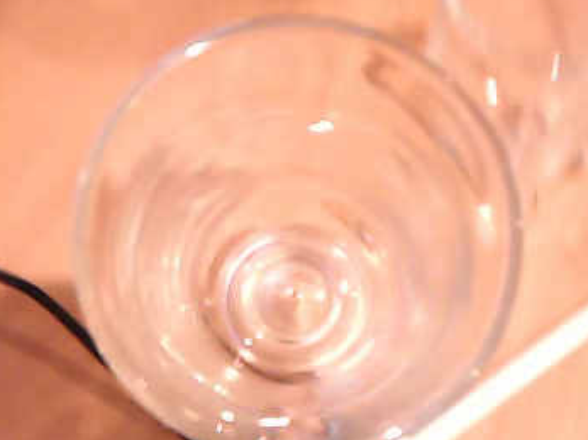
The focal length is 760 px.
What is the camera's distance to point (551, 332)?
271 mm

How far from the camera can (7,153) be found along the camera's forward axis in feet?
1.007

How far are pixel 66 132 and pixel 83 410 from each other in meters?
0.115

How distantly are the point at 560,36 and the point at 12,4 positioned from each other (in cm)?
23.4

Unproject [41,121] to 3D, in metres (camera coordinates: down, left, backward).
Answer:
(-0.040, 0.102, -0.314)

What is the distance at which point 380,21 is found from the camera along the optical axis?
1.104 feet

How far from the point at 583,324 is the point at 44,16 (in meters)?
0.253

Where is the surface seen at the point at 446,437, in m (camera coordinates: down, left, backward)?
(0.073, -0.051, -0.250)

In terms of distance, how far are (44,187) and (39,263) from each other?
1.29 inches

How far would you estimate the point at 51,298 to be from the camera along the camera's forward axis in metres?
0.277

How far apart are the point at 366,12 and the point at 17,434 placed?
0.724 ft

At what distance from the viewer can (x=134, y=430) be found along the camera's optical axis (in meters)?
0.256

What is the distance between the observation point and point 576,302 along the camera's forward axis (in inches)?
10.92

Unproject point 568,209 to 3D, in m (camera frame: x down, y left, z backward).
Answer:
(-0.004, -0.104, -0.295)

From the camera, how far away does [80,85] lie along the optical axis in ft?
1.057

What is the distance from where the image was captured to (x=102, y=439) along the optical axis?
0.834 feet

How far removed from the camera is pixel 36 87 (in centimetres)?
32.2
